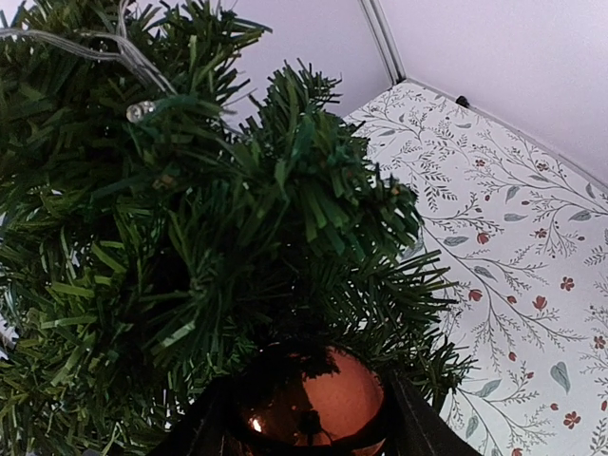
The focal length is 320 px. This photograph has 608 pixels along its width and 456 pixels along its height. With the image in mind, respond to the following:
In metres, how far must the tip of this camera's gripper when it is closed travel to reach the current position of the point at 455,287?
0.289

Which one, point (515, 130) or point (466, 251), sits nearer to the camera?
point (466, 251)

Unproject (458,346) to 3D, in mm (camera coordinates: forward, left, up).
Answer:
(290, -156, -122)

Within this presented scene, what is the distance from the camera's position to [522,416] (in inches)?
8.53

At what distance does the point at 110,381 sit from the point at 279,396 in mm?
44

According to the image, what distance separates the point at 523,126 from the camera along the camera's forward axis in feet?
1.352

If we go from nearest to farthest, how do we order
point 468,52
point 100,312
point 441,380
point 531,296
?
point 100,312 → point 441,380 → point 531,296 → point 468,52

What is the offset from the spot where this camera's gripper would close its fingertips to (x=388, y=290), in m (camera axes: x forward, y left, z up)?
(0.025, -0.030, 0.028)

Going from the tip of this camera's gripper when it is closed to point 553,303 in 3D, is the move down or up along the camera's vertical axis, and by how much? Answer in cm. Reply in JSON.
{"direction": "down", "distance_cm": 2.8}

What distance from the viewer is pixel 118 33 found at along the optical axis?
76mm

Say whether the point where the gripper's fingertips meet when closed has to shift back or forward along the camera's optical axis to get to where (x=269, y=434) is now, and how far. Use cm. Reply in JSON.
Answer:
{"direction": "back", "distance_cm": 2.6}

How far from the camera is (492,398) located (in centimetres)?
24.2

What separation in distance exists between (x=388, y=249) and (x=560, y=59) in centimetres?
40.1

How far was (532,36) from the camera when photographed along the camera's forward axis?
28.6 cm

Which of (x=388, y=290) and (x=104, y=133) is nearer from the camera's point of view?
(x=104, y=133)

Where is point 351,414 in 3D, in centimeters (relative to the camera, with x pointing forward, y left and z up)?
(6.8, -1.1, -4.5)

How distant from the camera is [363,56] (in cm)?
62.7

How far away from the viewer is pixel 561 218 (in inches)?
12.03

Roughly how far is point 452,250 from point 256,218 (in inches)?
13.68

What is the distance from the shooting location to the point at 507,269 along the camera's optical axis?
0.310 meters

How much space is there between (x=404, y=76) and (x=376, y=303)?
2.229 feet

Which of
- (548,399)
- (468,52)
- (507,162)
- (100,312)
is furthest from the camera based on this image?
(468,52)

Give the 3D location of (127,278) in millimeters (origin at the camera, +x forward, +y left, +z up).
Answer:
(71, 44, -13)

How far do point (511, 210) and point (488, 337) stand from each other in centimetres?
16.5

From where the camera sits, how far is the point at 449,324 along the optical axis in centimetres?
30.9

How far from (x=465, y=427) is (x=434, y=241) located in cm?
22.0

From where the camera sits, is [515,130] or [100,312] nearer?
[100,312]
